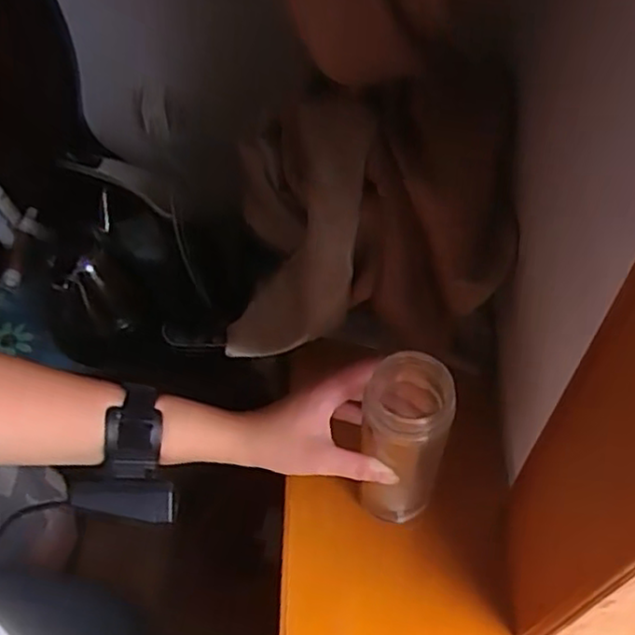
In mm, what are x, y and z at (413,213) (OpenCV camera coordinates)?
(83, -81, 566)

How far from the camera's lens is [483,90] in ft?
1.966

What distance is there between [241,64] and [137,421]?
21.53 inches

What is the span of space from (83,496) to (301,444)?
6.06 inches

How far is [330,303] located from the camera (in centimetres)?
59.7

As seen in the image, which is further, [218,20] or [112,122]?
[112,122]

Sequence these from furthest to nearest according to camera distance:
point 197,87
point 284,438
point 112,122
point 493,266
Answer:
1. point 112,122
2. point 197,87
3. point 493,266
4. point 284,438

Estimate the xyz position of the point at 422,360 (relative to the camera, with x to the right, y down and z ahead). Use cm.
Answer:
(7.4, 3.2, 45.4)

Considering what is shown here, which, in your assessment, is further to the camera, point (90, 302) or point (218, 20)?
point (90, 302)

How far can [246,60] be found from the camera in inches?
33.98

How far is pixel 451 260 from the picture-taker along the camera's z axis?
56.7 centimetres

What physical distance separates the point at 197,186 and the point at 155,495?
67.4 centimetres

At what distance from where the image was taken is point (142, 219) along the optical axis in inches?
42.92

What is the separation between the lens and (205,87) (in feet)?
3.085

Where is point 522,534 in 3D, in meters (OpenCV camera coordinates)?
(0.164, 0.173, 0.491)

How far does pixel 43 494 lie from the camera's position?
1151 mm

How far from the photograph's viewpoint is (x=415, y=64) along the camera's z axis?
61.8 cm

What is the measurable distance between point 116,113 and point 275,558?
752 millimetres

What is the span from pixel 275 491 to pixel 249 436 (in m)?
0.758

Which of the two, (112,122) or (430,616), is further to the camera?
(112,122)

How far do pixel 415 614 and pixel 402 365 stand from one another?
0.713 feet

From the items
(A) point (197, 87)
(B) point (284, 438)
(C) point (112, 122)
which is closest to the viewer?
(B) point (284, 438)

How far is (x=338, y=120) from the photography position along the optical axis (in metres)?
0.615
